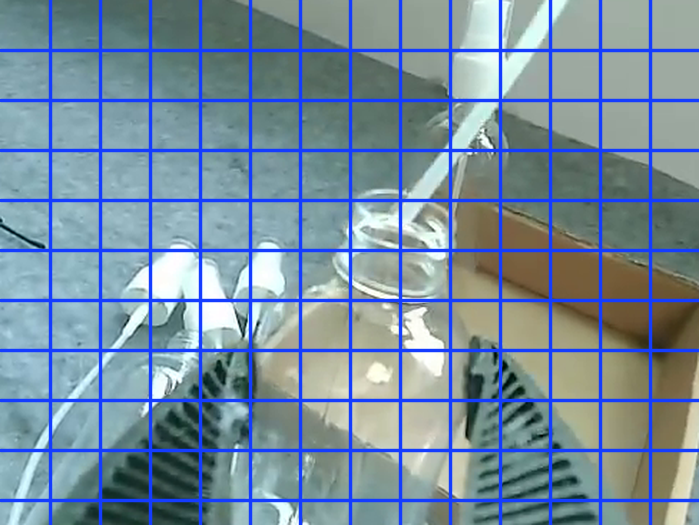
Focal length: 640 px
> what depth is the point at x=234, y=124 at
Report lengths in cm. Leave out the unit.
43.3
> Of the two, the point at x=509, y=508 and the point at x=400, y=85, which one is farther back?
point at x=400, y=85
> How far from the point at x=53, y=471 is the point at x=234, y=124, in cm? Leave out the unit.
25.5
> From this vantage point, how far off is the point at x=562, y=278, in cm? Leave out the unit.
32.4
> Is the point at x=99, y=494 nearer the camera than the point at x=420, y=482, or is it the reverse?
point at x=99, y=494
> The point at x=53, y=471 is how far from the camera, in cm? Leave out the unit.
24.5
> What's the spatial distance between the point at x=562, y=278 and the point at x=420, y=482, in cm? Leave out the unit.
22.1
